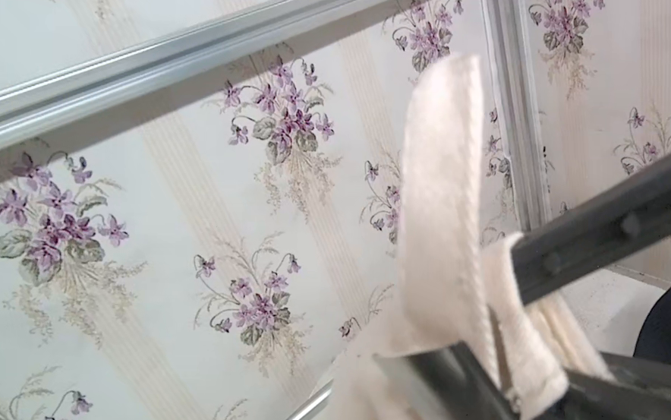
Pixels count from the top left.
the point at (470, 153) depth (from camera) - 86 mm
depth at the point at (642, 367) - 89 mm
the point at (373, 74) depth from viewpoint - 641 mm
